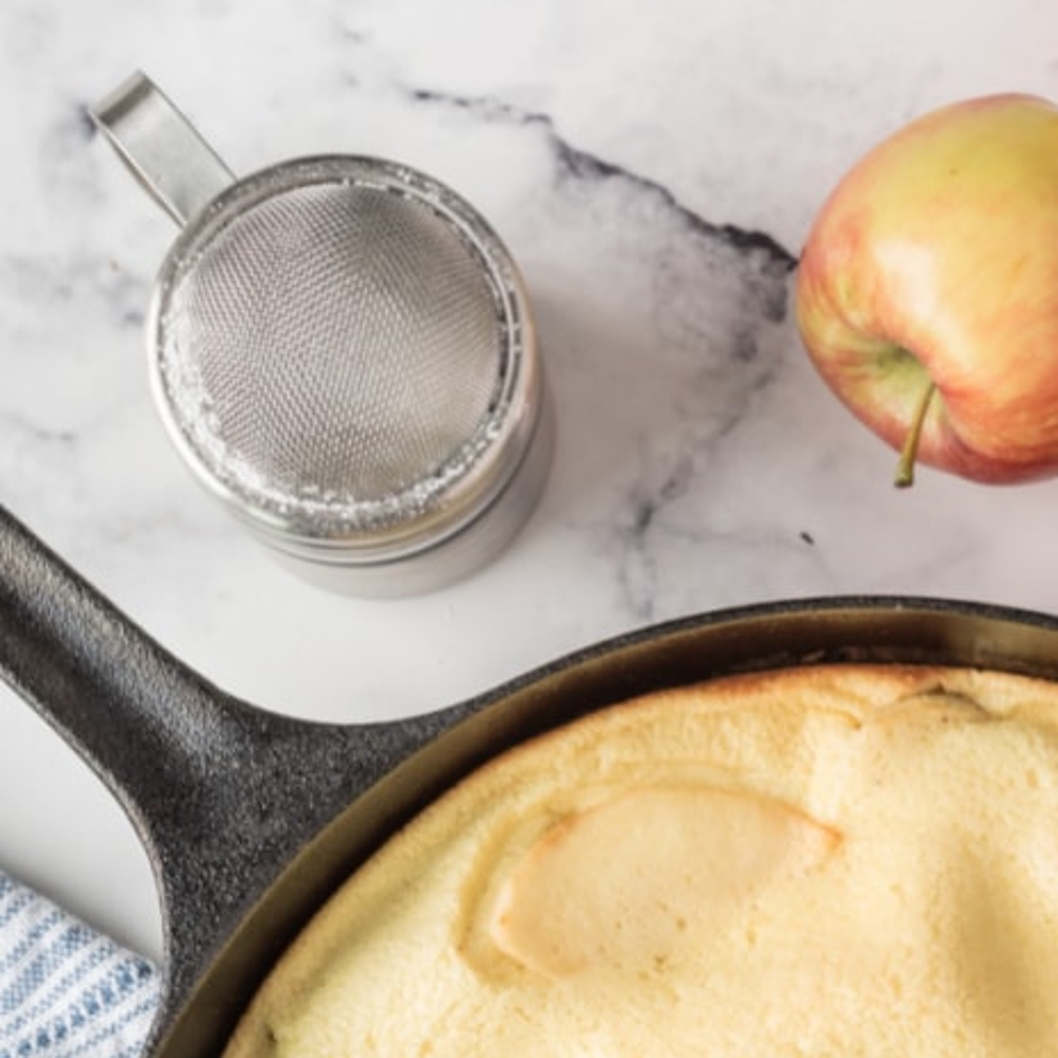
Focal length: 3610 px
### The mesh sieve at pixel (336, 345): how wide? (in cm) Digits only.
7.0

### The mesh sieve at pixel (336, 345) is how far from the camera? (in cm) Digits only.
67.5

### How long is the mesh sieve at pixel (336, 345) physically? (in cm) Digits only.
11.0

